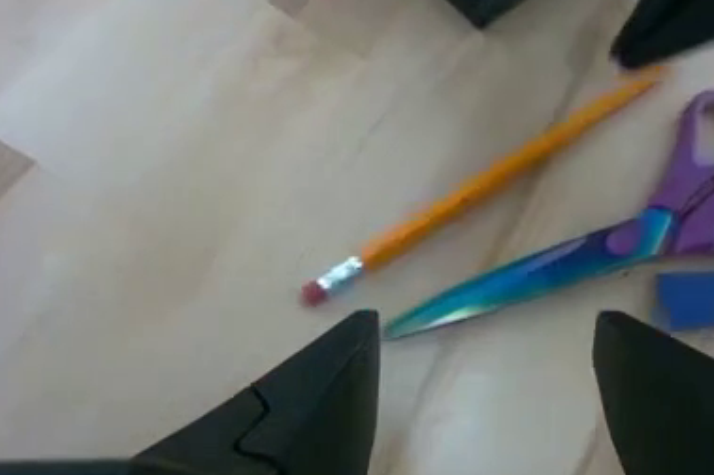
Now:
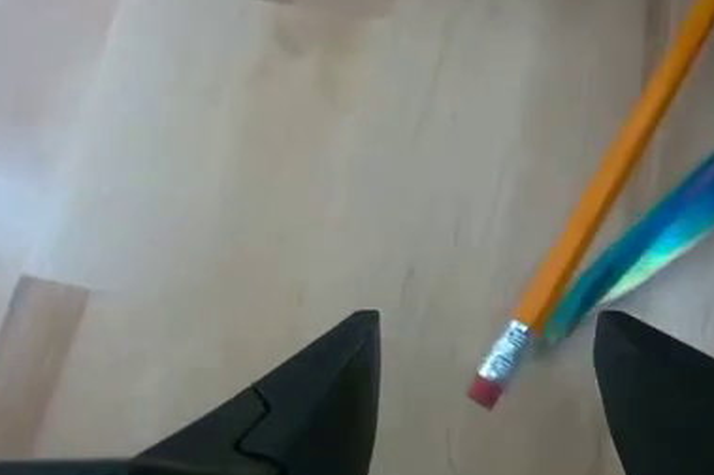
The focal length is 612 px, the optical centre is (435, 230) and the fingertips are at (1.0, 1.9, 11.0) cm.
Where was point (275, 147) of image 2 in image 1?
[240, 117]
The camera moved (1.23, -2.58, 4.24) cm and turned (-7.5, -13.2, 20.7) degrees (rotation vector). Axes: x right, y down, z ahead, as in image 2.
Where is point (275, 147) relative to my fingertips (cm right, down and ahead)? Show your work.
Same point in image 1: (240, 117)
Lens distortion: small
With the camera's turn undone = (240, 117) rotated by (7.5, 13.2, -20.7) degrees = (341, 92)
Parallax in x = 341 - 275 = 66 px
Pixels from centre = 341 - 435 = -94 px
Depth = (focal length * move right - pixels from centre * move ahead) / parallax = (612 * 1.23 - (-94) * 4.24) / 66 = (752.76 - (-398.56)) / 66 = 1151.32 / 66 = 17.4 cm
Right of the camera = (x - centre x) * depth / focal length = (275 - 435) * 17.4 / 612 = -4.5 cm
Down from the camera = (y - centre y) * depth / focal length = (147 - 230) * 17.4 / 612 = -2.4 cm
From the fingertips = (right, down, depth) - fingertips = (-4.5, -2.4, 17.4) - (1.0, 1.9, 11.0) = (-5.5, -4.3, 6.4) cm
If I closed now, would that point be between the fingertips? no
